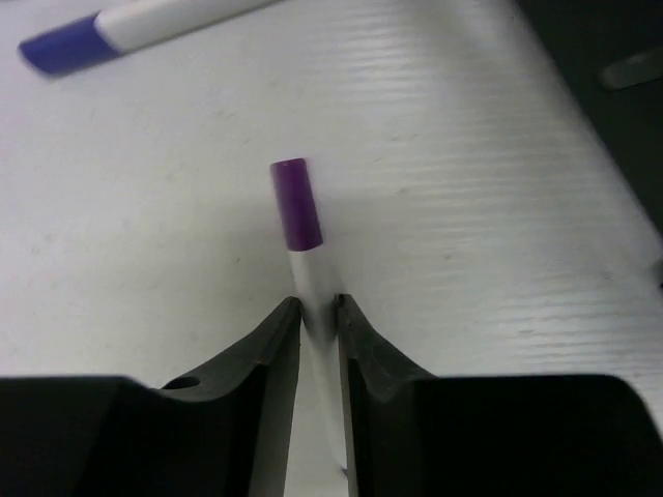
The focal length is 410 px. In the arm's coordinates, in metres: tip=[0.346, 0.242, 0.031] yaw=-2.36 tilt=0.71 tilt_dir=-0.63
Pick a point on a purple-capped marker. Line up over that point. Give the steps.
Purple-capped marker: pixel (296, 205)
Going straight down, the gripper lands at: (319, 304)
Error right in the image ≈ -0.006 m
Error up in the image ≈ 0.035 m
Image right, in the arm's axes = (cos(yaw), sin(yaw)) = (cos(-2.36), sin(-2.36)) = (-0.710, -0.704)
Image up, in the arm's axes = (-sin(yaw), cos(yaw)) = (0.704, -0.710)
Move = error right × image right + error up × image up = -0.006 × (-0.710, -0.704) + 0.035 × (0.704, -0.710) = (0.029, -0.021) m
Target = tip + move = (0.346, 0.242) + (0.029, -0.021) = (0.375, 0.221) m
Distance to move = √(0.029² + (-0.021)²) = 0.036 m
Lined up before the move (within 0.02 m)? 0.036 ≥ 0.02, so no
